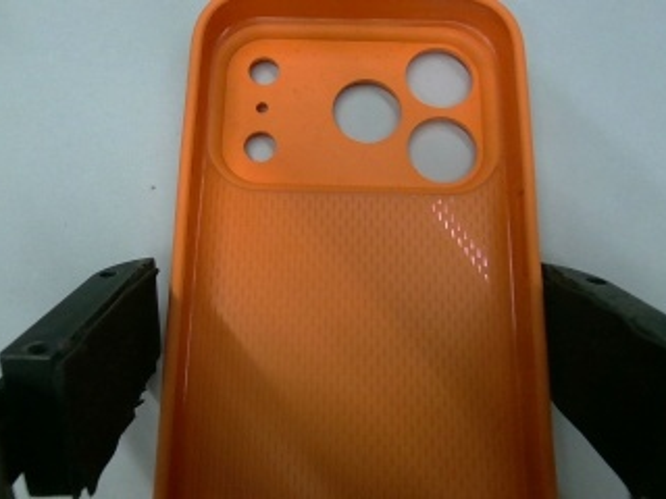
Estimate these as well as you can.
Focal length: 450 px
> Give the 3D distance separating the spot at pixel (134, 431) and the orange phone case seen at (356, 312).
4.9 cm
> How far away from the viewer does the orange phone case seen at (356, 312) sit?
8.9 cm
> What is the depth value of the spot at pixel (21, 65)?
11.2 cm
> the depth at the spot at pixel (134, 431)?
8.6 cm
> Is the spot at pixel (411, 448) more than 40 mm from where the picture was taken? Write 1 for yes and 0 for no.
1
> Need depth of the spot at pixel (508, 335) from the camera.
8.9 cm
